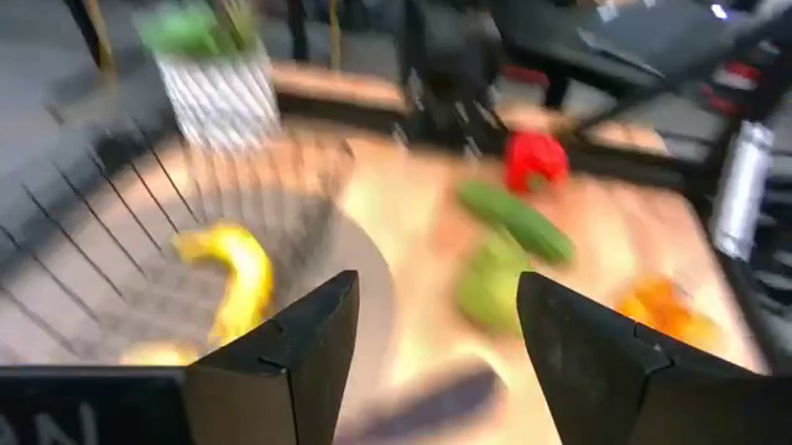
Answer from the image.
> What does the cucumber measure across? In cm, please.
around 4 cm
> How long is the cucumber? In cm, please.
around 15 cm
> Length of the straight line joining the green pear seen at [486, 281] and the banana seen at [239, 278]? In cm, please.
around 23 cm
